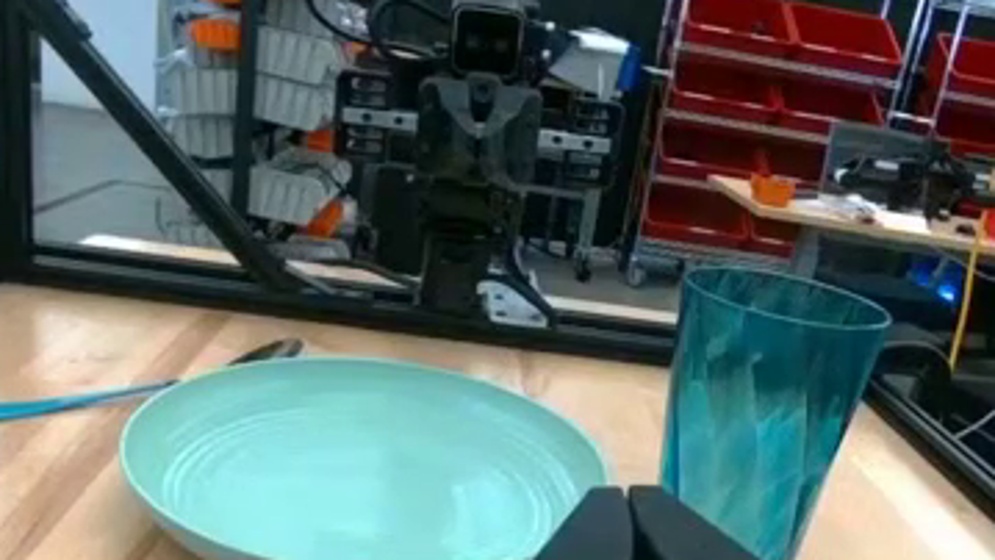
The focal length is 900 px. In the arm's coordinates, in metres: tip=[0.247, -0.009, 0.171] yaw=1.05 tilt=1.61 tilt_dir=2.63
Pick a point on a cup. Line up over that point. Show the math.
Cup: at (780, 334)
Spot straight below the gripper: below the picture
Gap right in the picture ≈ 0.087 m
Gap up in the picture ≈ 0.232 m
Picture right, in the arm's axes = (cos(yaw), sin(yaw)) = (cos(1.05), sin(1.05)) = (0.498, 0.867)
Picture up, in the arm's axes = (-sin(yaw), cos(yaw)) = (-0.867, 0.498)
Move = gap right * picture right + gap up * picture up = 0.087 * (0.498, 0.867) + 0.232 * (-0.867, 0.498) = (-0.158, 0.191) m
Goal = tip + move = (0.247, -0.009) + (-0.158, 0.191) = (0.089, 0.182) m
Length of the move = sqrt((-0.158)^2 + 0.191^2) = 0.248 m
Already lined up (within 0.02 m)? 0.248 >= 0.02, so no
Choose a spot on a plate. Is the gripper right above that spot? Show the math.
Plate: at (367, 483)
Spot straight below the gripper: below the picture
Gap right in the picture ≈ -0.078 m
Gap up in the picture ≈ 0.343 m
Picture right, in the arm's axes = (cos(yaw), sin(yaw)) = (cos(1.05), sin(1.05)) = (0.498, 0.867)
Picture up, in the arm's axes = (-sin(yaw), cos(yaw)) = (-0.867, 0.498)
Move = gap right * picture right + gap up * picture up = -0.078 * (0.498, 0.867) + 0.343 * (-0.867, 0.498) = (-0.336, 0.103) m
Goal = tip + move = (0.247, -0.009) + (-0.336, 0.103) = (-0.089, 0.094) m
Length of the move = sqrt((-0.336)^2 + 0.103^2) = 0.351 m
Lined up (within 0.02 m)? 0.351 >= 0.02, so no
